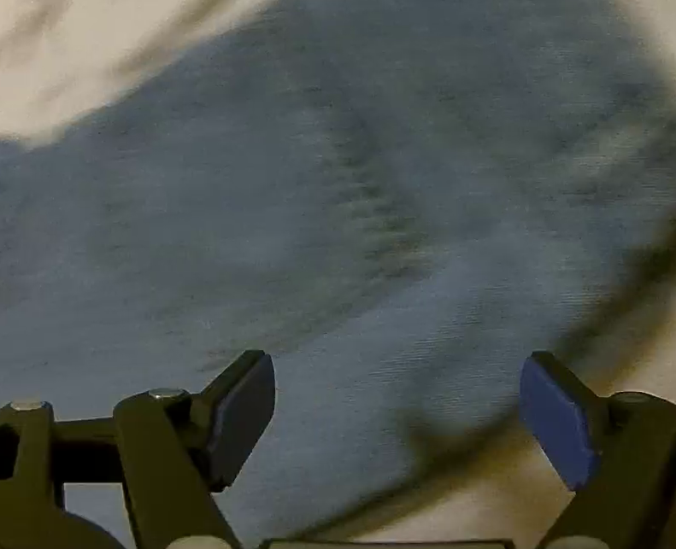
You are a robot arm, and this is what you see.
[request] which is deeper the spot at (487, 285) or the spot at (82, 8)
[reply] The spot at (82, 8).
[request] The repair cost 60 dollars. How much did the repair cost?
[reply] 60 dollars
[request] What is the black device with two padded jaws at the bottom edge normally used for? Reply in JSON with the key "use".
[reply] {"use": "gripping and picking up objects"}
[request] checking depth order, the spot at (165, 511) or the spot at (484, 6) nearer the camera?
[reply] The spot at (165, 511).
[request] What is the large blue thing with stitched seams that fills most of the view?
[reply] It is a piece of blue fabric that looks like denim clothing.
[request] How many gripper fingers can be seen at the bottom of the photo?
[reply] There are two gripper fingers.
